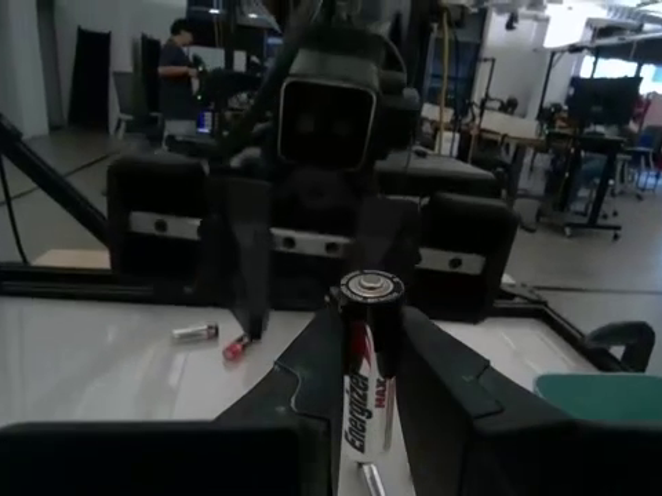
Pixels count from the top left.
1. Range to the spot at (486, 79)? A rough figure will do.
The camera is 5.2 meters from the spot at (486, 79).
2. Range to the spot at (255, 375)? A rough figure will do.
The camera is 0.4 meters from the spot at (255, 375).
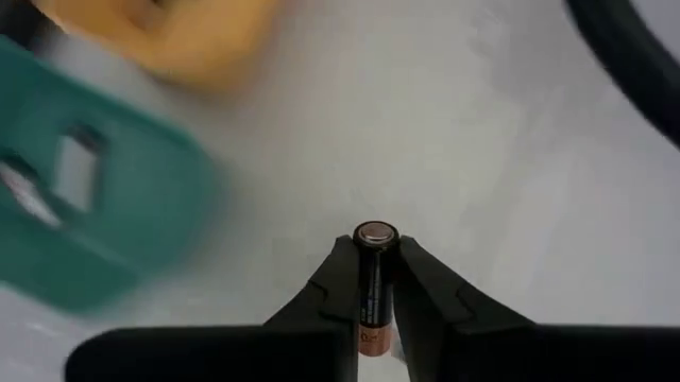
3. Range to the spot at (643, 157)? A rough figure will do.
The camera is 0.2 meters from the spot at (643, 157).
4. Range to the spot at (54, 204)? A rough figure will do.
The camera is 0.2 meters from the spot at (54, 204).
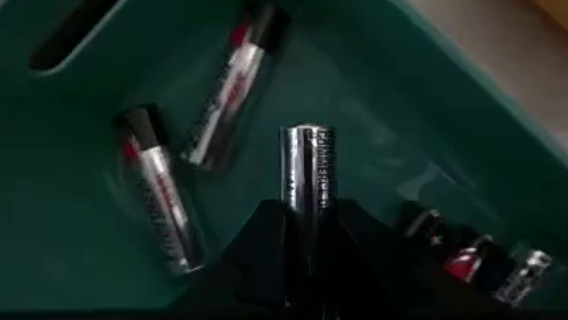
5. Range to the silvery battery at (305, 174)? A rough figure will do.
The camera is 0.1 meters from the silvery battery at (305, 174).
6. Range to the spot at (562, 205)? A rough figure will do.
The camera is 0.1 meters from the spot at (562, 205).
